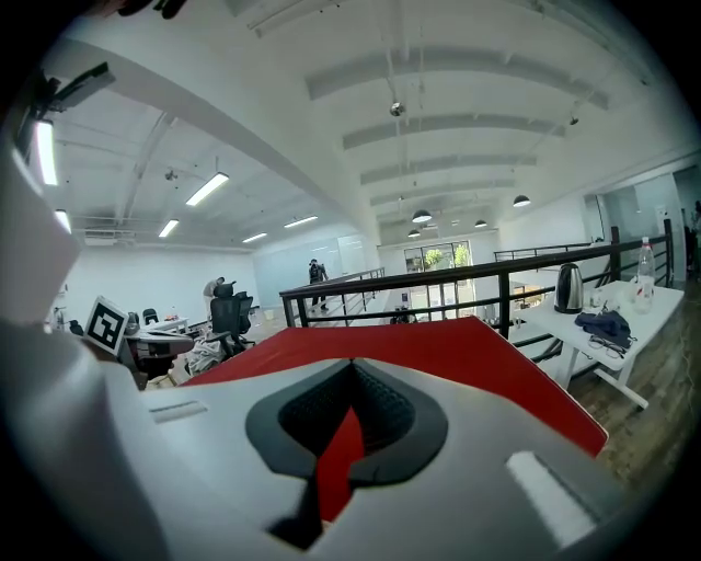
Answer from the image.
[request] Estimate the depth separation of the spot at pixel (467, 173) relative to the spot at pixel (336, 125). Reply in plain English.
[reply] The spot at pixel (467, 173) is farther by 148 cm.
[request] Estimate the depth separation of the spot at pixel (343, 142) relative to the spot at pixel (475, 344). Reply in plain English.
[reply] The spot at pixel (343, 142) is farther by 236 cm.
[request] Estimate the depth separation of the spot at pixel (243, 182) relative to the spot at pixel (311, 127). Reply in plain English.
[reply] The spot at pixel (243, 182) is farther by 162 cm.
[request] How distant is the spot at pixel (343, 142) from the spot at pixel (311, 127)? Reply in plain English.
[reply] Close to 136 cm.
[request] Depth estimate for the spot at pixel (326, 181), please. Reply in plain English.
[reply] The spot at pixel (326, 181) sits about 212 cm away.
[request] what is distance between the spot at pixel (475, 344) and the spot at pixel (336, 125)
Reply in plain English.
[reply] I get 368 cm.
